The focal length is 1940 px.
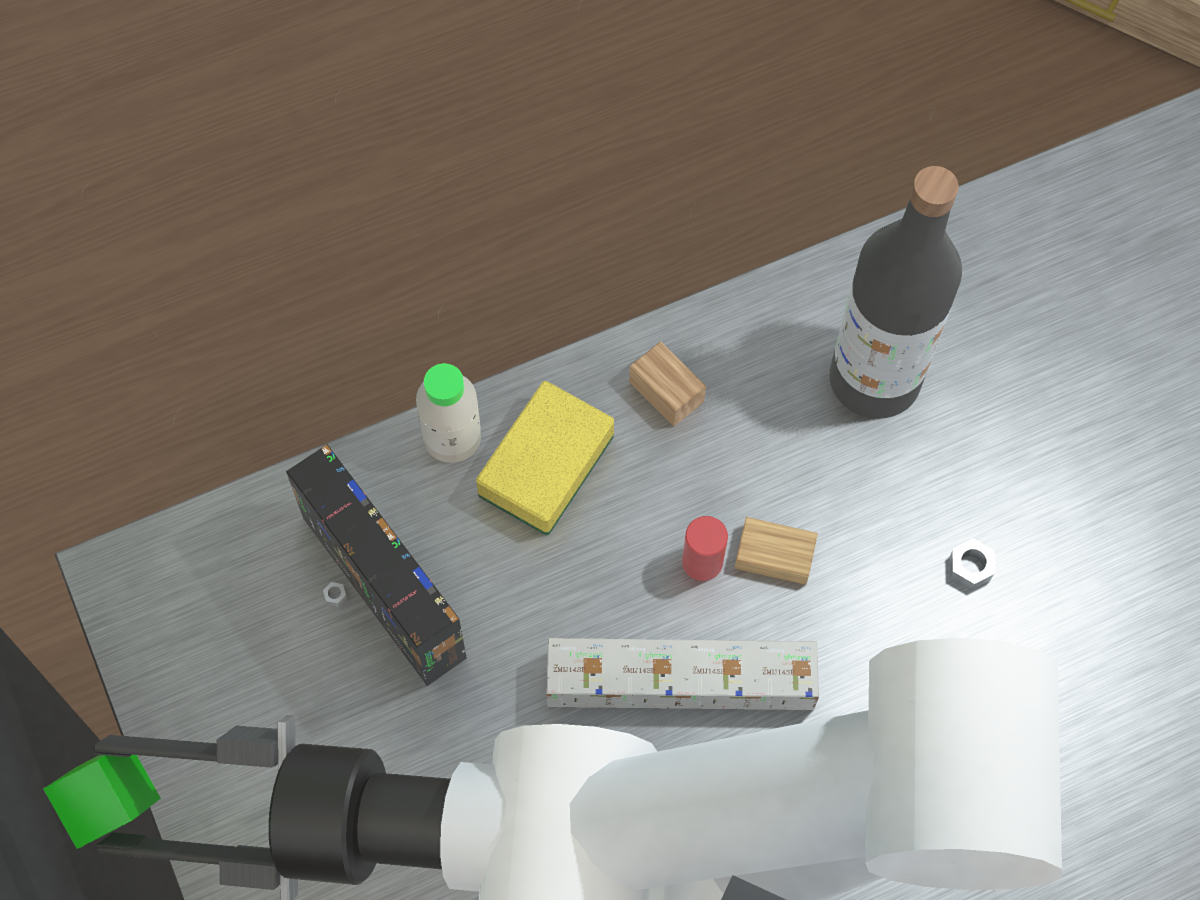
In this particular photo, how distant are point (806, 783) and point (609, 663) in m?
0.424

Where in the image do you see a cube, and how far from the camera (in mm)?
(101,796), 1227 mm

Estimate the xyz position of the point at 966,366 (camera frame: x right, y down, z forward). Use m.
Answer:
(0.301, -0.069, 1.596)

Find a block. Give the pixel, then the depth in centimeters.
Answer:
(776, 550), 151.0 centimeters

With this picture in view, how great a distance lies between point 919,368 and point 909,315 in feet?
0.343

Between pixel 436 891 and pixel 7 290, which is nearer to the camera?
pixel 436 891

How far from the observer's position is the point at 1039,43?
258.5 cm

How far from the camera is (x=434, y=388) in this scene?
4.828 feet

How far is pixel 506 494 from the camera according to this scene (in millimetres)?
1512

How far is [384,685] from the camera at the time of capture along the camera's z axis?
4.875 ft

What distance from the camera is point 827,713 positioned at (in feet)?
4.853

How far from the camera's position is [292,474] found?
1.447 metres

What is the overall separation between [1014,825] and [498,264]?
5.153 feet

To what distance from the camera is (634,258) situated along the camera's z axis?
2.453 m

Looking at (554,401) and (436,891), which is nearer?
(436,891)

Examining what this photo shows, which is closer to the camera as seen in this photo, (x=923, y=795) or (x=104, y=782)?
(x=923, y=795)

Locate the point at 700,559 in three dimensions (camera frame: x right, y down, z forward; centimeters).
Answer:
(7.6, 8.3, 147.7)

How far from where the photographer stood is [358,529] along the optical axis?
1.430m

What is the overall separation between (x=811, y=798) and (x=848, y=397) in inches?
22.69
